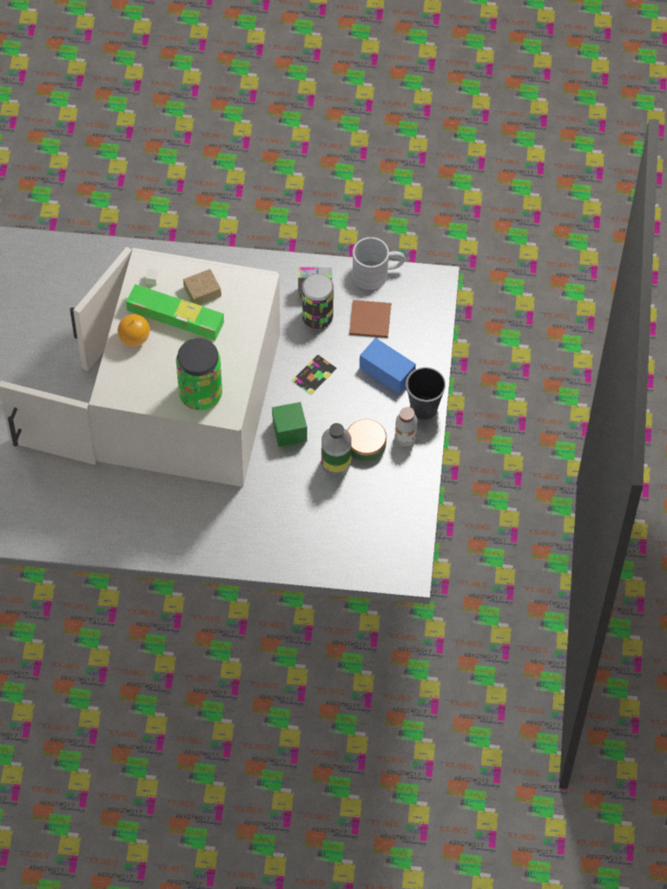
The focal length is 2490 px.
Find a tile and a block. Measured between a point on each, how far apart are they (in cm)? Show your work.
Tile: at (370, 319), depth ≈ 525.8 cm
Block: at (386, 365), depth ≈ 515.4 cm
Offset across the image ≈ 10.6 cm
Depth offset = 525.8 - 515.4 = 10.4 cm
Distance = √(offset across the image² + depth offset²) = √(10.6² + 10.4²) = 14.8 cm
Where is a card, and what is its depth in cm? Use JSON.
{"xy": [313, 374], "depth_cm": 519.9}
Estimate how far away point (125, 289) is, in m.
5.024
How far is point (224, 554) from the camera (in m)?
4.992
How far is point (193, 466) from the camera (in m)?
5.032
